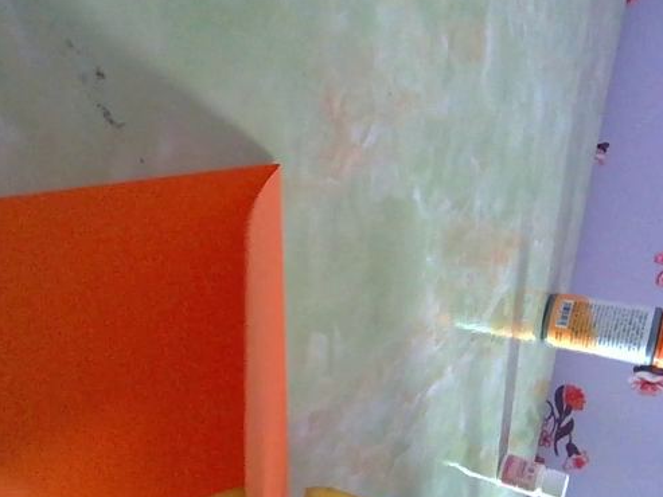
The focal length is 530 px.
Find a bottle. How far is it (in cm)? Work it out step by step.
Position in the image: (620, 332)
Edge pixels: (609, 358), (619, 304)
Size in pixels = √((619 - 609)² + (358 - 304)²) = 55 px
Physical size ≈ 4.9 cm
Depth = focal length × physical size / size in pixels = 530 × 4.9 / 55 = 47.2 cm
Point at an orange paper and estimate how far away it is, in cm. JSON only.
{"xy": [80, 341], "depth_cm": 10.5}
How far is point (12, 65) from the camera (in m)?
0.087
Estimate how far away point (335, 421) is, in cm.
20.1
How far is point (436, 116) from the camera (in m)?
0.225
